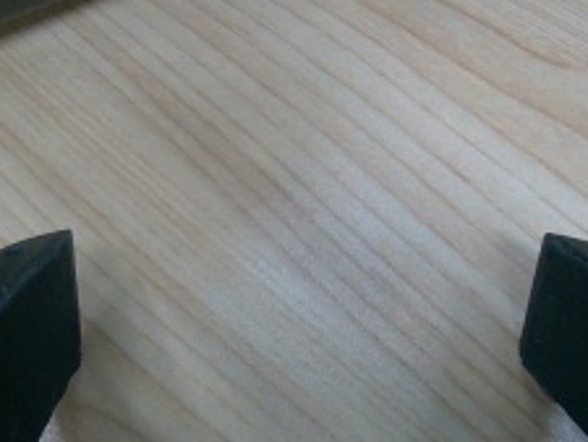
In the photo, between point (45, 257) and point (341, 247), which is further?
point (341, 247)

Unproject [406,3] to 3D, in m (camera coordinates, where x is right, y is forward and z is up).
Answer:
(0.028, 0.148, 0.055)

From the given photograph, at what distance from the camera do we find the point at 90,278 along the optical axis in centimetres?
10.5

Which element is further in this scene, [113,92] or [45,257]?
[113,92]

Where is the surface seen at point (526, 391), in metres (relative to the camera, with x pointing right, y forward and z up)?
(0.040, 0.101, -0.029)

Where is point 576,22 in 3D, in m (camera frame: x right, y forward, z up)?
(0.069, 0.148, 0.049)

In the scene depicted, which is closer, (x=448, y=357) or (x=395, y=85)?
(x=448, y=357)

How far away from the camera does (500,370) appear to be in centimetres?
10.2

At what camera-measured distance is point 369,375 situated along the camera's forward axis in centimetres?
10.0

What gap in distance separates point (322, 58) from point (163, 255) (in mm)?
62

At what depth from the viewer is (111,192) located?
11.5cm

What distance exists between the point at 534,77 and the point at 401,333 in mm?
73

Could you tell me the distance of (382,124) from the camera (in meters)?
0.13

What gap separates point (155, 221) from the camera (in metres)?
0.11

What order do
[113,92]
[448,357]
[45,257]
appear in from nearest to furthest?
[45,257] → [448,357] → [113,92]

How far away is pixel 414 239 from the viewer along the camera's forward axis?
11.4 cm

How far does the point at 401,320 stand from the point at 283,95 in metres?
0.06

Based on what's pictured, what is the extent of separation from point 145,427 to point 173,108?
0.07 metres

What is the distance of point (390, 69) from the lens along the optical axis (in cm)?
13.6

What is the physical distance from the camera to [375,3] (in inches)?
5.79

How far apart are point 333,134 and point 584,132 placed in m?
0.06

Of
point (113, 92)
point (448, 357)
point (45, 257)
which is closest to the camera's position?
point (45, 257)
